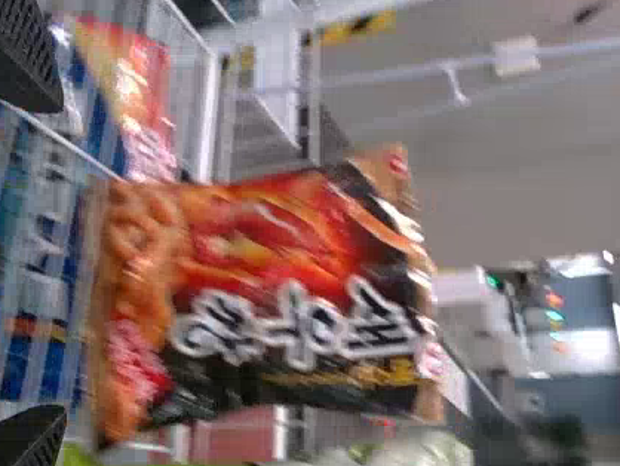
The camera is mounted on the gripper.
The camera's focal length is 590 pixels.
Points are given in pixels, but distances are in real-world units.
Point (36, 309) and point (510, 169) are 1.548 meters apart.
The z-distance from the camera to point (235, 284) is 0.322 meters.
The 3D distance between point (267, 230) and point (438, 447) comes to 0.159 meters.
The real-world distance between point (273, 386) and point (235, 284) is approximately 0.060 meters.
The camera sees point (510, 169) at a depth of 1.698 meters.
Looking through the camera, point (39, 253) is about 0.369 meters away.
The range from the camera to point (36, 309) is 0.362 meters.
